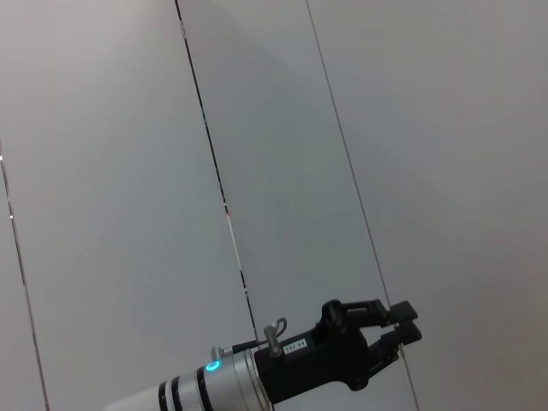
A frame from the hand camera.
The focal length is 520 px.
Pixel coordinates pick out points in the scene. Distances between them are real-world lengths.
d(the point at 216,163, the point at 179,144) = 8.8 centimetres
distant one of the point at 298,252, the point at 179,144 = the point at 179,144
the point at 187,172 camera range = 108.1 centimetres
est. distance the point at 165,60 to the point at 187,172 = 25.5 centimetres
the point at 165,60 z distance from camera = 112.7 centimetres
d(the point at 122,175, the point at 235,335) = 38.5 centimetres
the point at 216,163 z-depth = 112.1 centimetres
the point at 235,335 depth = 104.0 centimetres
